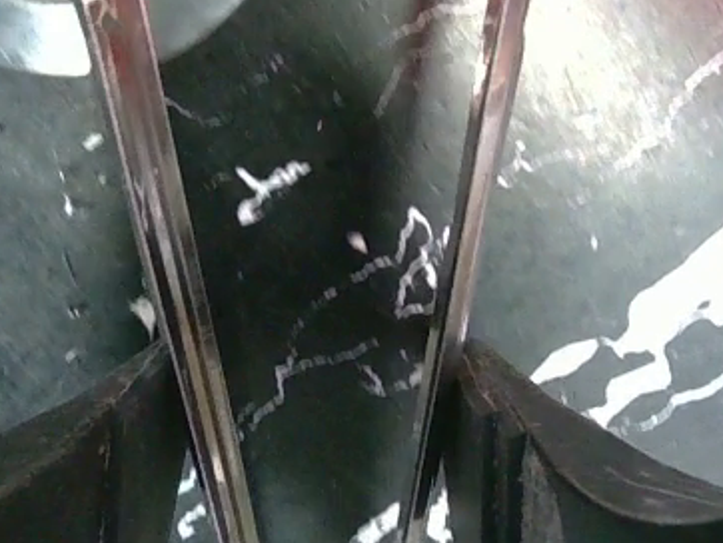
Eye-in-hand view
Query: At what distance from the camera does the spot at column 692, row 328 appear (cm)?
Result: around 15.6 centimetres
Query: What's the z-distance of the spot at column 270, row 514 from the camera (cm)?
Result: around 17.0 centimetres
Query: Determine whether the spot at column 158, row 24 or the spot at column 236, row 450 is closer to the camera.
Result: the spot at column 158, row 24
Query: What's the depth to the spot at column 452, row 438 (cm)?
Result: around 12.4 centimetres
Query: depth of the spot at column 396, row 528
(Unit: cm)
Result: around 17.3 centimetres
Query: please estimate depth for the spot at column 202, row 242
(Unit: cm)
Result: around 14.6 centimetres
Query: Now find how far the spot at column 158, row 24 is from the spot at column 452, row 438. (Unit: cm)
Result: around 7.9 centimetres
